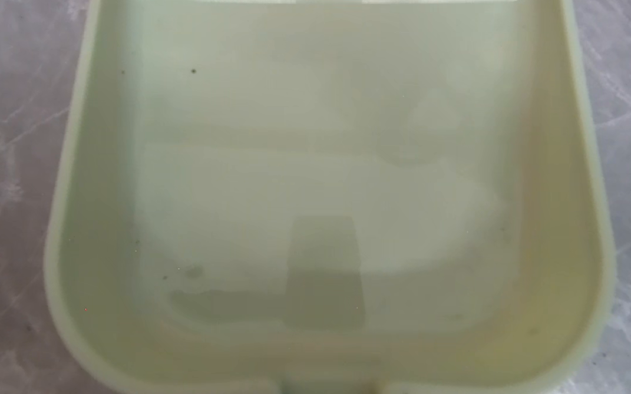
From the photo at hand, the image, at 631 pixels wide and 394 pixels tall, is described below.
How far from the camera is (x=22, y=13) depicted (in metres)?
0.121

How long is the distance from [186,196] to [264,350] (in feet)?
0.142

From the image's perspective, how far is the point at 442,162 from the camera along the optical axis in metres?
0.110

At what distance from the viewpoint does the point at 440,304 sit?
104mm

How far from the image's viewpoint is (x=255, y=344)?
0.103 metres

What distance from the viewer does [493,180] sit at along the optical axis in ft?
0.357

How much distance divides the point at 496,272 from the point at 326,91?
66 mm

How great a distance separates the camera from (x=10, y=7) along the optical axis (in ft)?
0.398

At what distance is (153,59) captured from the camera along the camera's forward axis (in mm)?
115

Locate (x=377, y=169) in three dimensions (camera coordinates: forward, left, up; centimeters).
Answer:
(11.0, -1.8, 0.8)

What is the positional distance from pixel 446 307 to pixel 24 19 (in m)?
0.146

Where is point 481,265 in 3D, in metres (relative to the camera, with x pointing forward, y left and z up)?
(0.106, -0.044, -0.017)

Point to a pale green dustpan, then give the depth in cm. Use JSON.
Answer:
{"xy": [329, 166], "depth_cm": 11.0}

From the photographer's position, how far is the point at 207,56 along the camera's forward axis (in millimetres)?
115

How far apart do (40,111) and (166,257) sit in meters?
0.059
